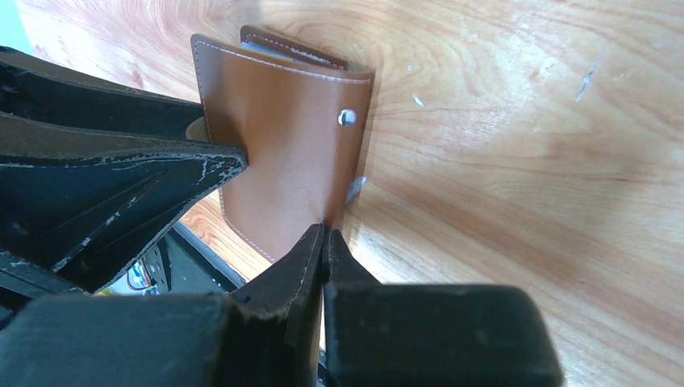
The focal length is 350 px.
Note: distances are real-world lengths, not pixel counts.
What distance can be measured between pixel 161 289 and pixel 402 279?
13.06 inches

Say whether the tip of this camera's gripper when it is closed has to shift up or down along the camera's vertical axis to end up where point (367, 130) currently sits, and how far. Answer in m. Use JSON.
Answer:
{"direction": "up", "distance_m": 0.041}

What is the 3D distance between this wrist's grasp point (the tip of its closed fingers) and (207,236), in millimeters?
157

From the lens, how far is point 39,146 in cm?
9.5

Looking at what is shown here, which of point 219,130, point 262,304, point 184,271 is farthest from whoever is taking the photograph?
point 184,271

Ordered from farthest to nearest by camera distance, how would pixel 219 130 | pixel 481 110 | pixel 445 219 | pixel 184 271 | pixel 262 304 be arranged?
1. pixel 184 271
2. pixel 219 130
3. pixel 445 219
4. pixel 481 110
5. pixel 262 304

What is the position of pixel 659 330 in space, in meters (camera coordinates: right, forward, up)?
(0.084, 0.090, -0.036)

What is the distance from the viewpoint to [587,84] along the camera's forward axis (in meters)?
0.08

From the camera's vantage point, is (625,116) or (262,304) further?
(625,116)

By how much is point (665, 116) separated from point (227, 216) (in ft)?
0.61

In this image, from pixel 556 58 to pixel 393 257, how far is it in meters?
0.09

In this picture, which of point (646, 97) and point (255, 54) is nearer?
point (646, 97)

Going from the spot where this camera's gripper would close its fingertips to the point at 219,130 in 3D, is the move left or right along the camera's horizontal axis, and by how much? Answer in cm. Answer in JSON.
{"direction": "left", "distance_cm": 5.1}

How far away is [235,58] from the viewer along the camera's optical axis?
138mm

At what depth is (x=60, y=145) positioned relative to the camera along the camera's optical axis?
10.0 centimetres

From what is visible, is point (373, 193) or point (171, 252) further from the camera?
point (171, 252)

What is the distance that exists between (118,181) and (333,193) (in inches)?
3.03

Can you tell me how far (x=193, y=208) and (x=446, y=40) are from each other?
23.1cm

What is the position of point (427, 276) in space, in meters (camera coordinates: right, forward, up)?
(0.035, 0.136, -0.034)

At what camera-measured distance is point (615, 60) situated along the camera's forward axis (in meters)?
0.08

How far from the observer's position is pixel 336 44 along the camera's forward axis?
12.8cm

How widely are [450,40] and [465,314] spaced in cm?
9.1

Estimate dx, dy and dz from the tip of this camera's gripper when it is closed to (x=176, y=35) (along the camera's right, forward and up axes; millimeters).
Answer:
(-90, 53, 110)

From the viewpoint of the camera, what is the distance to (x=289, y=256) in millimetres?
106

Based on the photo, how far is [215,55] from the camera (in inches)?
5.67

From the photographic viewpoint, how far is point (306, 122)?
0.426ft

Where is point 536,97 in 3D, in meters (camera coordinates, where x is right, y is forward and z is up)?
(0.053, 0.091, 0.025)
